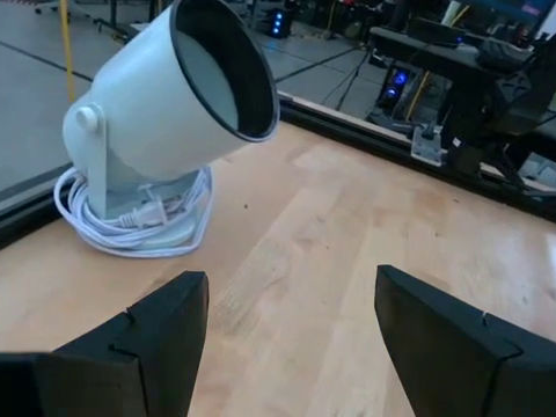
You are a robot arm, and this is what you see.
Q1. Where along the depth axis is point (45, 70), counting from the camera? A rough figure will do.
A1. 108 inches

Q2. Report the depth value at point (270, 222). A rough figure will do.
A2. 16 inches

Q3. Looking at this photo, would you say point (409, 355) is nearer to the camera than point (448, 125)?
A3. yes

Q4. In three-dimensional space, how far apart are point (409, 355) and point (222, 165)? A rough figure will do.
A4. 16 inches

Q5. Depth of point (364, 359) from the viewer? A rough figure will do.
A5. 11 inches

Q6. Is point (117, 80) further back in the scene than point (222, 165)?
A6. no

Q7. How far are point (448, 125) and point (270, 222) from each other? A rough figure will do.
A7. 16 inches

